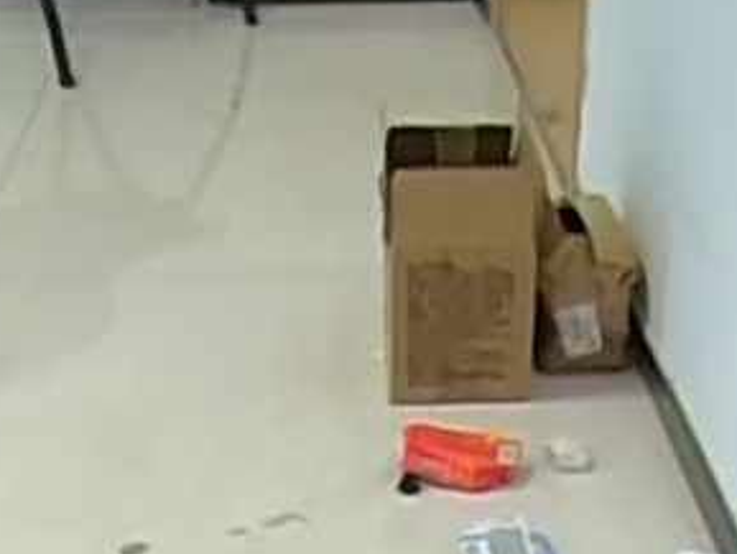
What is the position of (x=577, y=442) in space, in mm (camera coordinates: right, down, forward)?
(201, 160, 1587)

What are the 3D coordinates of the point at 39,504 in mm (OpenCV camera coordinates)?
(-306, 211, 1533)

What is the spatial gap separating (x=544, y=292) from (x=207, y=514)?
1.485 feet

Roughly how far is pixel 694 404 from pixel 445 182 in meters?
0.318

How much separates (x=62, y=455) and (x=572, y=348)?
54.5 centimetres

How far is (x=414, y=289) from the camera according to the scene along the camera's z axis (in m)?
1.606

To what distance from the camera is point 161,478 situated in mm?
1540

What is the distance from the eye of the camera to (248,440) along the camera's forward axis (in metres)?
1.639

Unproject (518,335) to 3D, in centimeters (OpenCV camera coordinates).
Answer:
(15.3, 6.0, 168.3)

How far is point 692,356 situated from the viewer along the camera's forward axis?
1388mm

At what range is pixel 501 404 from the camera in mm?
1642

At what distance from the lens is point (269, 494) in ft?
5.033

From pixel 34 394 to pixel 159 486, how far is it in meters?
0.278

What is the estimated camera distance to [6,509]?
151.2cm

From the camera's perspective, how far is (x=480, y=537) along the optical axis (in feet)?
4.614

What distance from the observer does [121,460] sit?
1.573 m
